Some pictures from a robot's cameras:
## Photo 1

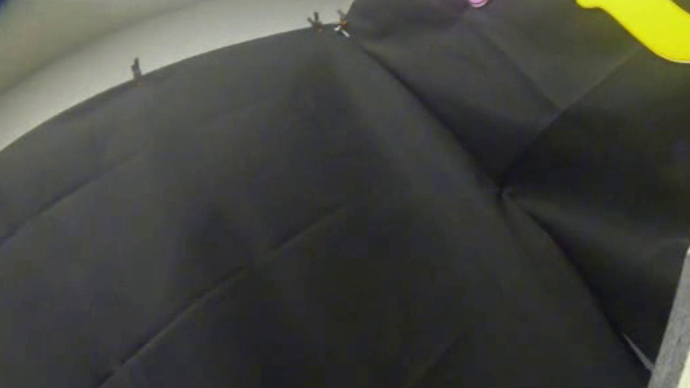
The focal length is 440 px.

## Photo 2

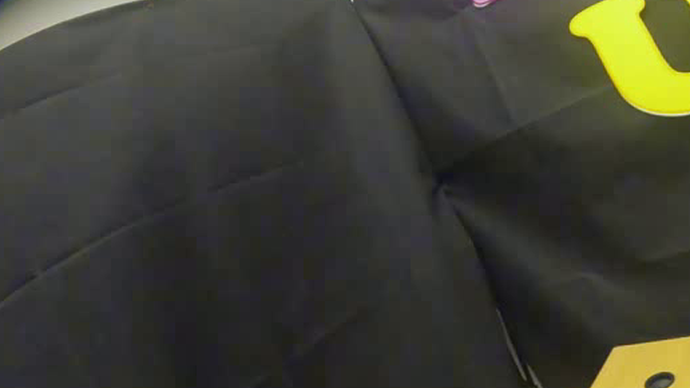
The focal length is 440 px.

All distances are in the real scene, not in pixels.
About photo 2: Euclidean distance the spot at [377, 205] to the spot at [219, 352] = 470mm
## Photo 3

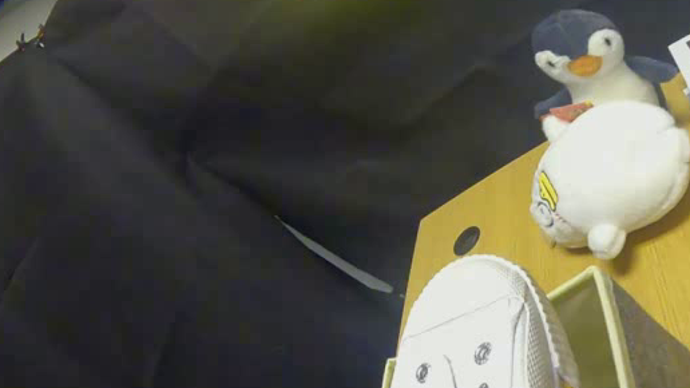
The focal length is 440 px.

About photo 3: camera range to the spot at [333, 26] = 729mm
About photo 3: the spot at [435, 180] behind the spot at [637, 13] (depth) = 335mm
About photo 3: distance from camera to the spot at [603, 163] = 357mm
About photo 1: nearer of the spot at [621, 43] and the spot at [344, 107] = The spot at [621, 43]
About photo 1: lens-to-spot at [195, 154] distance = 813mm
